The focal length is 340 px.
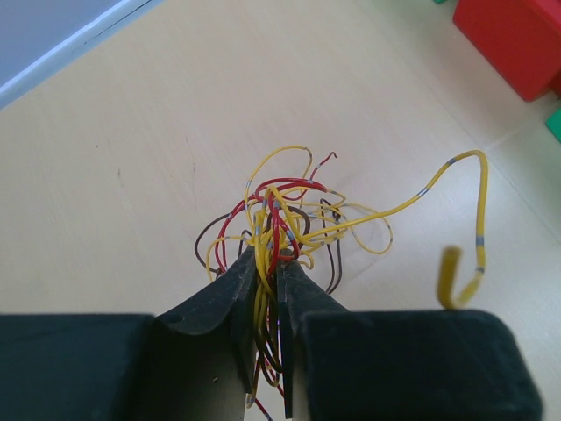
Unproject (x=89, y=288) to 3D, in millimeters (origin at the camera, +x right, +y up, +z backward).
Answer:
(-179, -68, -316)

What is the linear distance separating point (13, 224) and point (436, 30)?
452 mm

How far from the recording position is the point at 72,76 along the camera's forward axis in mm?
374

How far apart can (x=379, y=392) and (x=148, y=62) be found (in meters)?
0.401

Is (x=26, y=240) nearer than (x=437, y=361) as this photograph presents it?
No

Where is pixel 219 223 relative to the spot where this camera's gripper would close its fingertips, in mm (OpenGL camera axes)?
(-50, 9, -155)

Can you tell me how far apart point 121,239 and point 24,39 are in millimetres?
257

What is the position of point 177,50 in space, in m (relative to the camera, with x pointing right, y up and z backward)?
(-0.110, 0.171, -0.354)

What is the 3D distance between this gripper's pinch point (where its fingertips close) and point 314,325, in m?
0.114

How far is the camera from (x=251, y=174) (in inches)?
12.16

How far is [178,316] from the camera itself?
0.248 feet

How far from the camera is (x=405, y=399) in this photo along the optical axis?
0.097 feet

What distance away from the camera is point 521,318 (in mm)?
245

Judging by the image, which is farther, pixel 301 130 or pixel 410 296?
pixel 301 130

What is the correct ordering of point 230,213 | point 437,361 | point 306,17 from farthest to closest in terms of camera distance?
1. point 306,17
2. point 230,213
3. point 437,361

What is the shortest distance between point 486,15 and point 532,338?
0.794ft

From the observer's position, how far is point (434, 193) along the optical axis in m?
0.275

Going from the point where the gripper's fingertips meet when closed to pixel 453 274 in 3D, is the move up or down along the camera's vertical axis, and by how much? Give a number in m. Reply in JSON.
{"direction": "down", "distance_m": 0.028}

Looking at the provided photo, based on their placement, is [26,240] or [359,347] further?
[26,240]

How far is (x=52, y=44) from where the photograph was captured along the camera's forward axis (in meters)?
0.389

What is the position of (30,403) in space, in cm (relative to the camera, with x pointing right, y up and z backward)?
(-2.2, -1.6, -2.9)

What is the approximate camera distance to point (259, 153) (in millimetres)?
311

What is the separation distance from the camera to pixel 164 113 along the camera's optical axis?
34.0 centimetres

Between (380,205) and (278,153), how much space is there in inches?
3.96

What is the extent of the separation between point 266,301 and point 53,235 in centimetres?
30.8

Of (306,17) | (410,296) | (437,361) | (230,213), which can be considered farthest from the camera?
(306,17)

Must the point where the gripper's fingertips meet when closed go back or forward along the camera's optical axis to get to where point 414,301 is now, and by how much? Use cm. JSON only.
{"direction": "forward", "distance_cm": 11.2}
